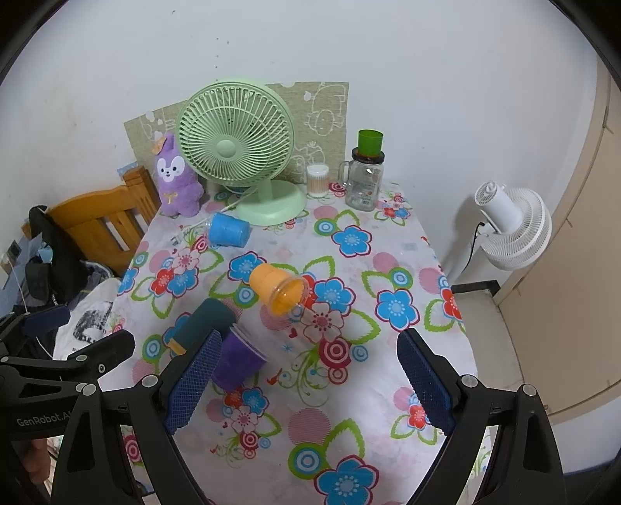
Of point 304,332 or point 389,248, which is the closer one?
point 304,332

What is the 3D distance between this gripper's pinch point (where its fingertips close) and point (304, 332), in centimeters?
25.2

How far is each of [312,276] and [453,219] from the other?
656 millimetres

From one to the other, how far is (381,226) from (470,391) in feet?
1.613

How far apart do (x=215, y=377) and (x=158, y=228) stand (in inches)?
18.48

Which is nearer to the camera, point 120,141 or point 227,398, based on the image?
point 227,398

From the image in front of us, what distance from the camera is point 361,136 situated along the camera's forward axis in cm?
43.4

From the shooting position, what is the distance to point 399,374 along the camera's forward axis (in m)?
0.317

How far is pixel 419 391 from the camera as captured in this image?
86 millimetres

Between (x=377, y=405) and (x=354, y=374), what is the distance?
60 millimetres

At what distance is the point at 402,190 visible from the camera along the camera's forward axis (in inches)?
24.36

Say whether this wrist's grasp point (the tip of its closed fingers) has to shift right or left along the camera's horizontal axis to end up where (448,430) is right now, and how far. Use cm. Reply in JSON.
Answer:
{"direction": "right", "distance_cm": 4.7}

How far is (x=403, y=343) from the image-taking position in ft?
0.354

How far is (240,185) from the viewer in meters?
0.448

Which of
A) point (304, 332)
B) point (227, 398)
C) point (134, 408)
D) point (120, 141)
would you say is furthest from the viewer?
point (120, 141)

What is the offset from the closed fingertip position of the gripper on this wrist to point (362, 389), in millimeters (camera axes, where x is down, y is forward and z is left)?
(142, 178, -77)

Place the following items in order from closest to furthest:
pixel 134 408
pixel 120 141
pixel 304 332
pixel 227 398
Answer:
pixel 134 408
pixel 227 398
pixel 304 332
pixel 120 141

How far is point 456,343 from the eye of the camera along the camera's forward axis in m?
0.337

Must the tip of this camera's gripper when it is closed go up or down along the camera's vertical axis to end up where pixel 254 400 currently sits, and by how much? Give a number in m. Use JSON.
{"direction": "down", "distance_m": 0.159}

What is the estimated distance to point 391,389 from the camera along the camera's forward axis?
30.3 centimetres

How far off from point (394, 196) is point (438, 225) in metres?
0.324

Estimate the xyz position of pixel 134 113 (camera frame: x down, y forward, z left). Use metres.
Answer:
(-0.408, 0.412, 0.467)

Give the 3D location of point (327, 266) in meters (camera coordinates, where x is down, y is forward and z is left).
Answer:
(0.001, 0.454, -0.036)

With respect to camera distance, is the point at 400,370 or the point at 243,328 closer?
the point at 400,370

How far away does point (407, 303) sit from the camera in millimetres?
394

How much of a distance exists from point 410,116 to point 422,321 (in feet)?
1.656

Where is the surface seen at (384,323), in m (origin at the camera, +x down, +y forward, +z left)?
(0.094, 0.374, -0.126)
